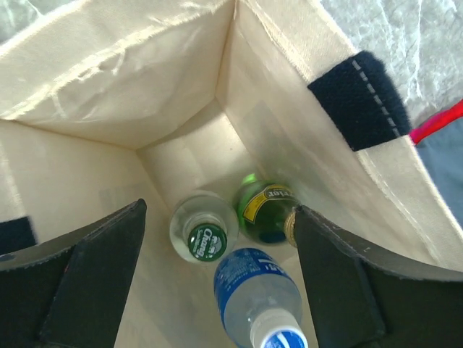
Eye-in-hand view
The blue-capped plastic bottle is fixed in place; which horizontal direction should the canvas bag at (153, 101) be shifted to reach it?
right
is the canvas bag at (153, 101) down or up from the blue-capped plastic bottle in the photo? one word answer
up
